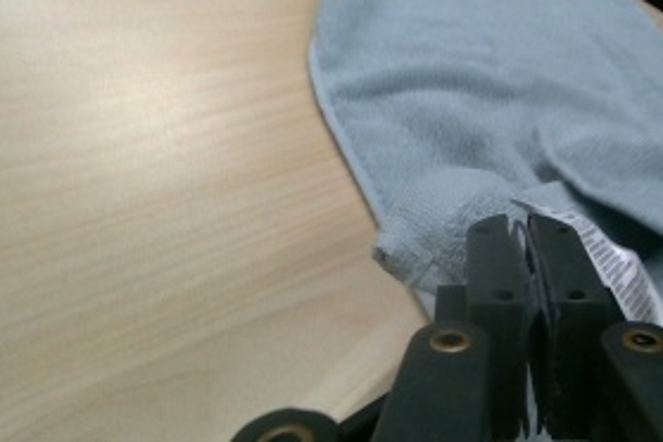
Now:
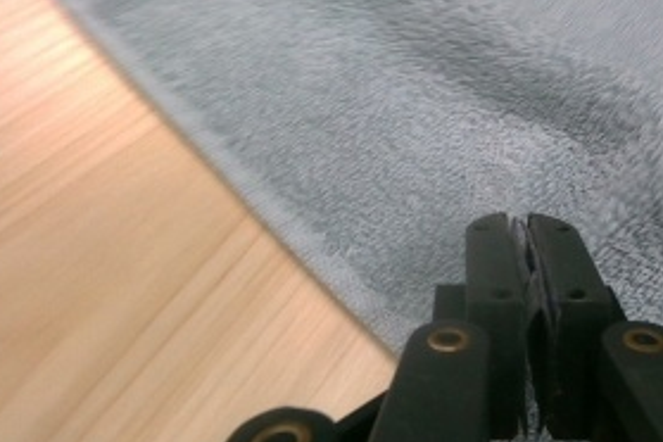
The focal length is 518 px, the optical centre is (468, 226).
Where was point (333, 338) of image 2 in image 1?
hidden
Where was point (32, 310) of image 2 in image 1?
[358, 309]
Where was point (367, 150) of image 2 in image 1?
hidden
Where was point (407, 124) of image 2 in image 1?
hidden
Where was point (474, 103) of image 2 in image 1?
hidden
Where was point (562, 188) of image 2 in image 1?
hidden
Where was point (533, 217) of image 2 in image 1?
on the gripper
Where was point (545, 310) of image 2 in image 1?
on the gripper
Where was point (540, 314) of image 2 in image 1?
on the gripper
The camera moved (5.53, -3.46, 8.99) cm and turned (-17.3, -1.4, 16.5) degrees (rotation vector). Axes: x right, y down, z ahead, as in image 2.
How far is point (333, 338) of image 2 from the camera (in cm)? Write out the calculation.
Same point in image 1: hidden, so can't triangulate
Depth ≈ 11.0 cm
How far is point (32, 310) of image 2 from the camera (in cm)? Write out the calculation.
Same point in image 1: (358, 309)
Lens distortion: small
Without the rotation = (358, 309) rotated by (17.3, 1.4, -16.5) degrees = (378, 179)
Disparity in x = 378 - 32 = 346 px
Pixels from centre = 378 - 468 = -90 px
Depth = (focal length · move right - pixels from centre · move ahead) / disparity = (518 · 5.53 - (-90) · 8.99) / 346 = (2864.54 - (-809.1)) / 346 = 3673.64 / 346 = 10.6 cm
